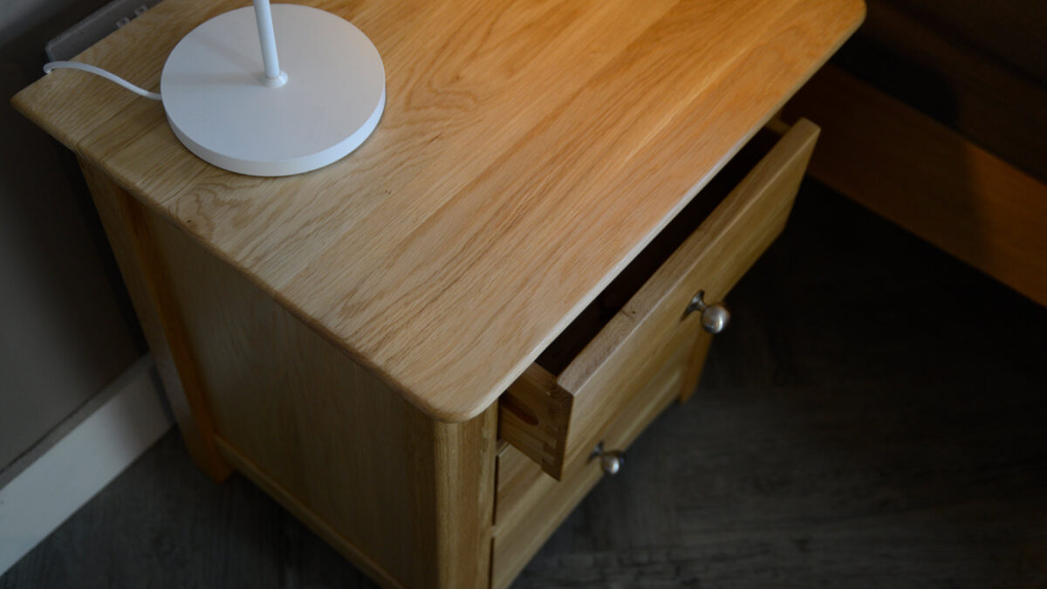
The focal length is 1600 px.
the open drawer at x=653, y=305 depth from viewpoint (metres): 1.119
